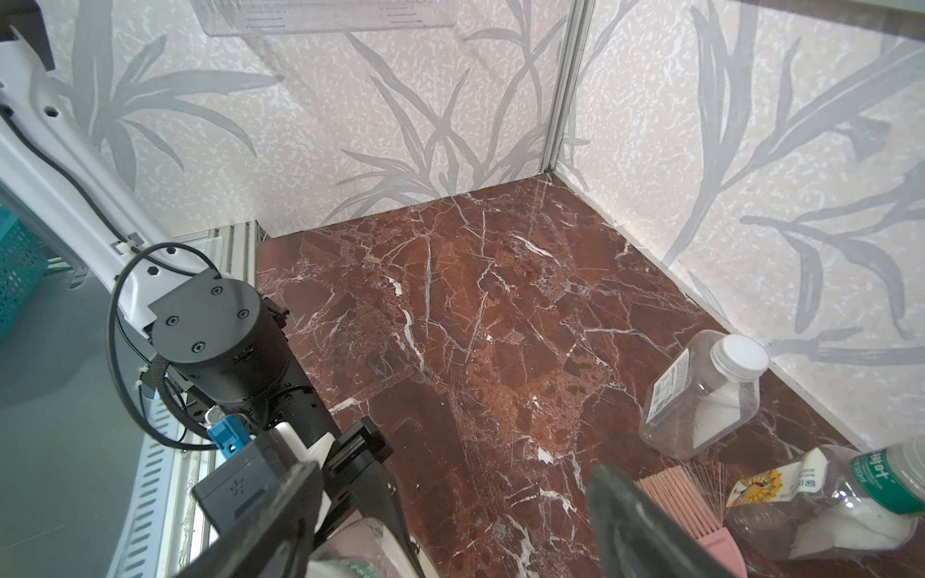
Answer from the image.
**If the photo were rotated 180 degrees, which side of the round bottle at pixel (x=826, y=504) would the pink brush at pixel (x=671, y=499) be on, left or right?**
right

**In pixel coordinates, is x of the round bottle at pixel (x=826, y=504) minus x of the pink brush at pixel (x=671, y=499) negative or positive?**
positive

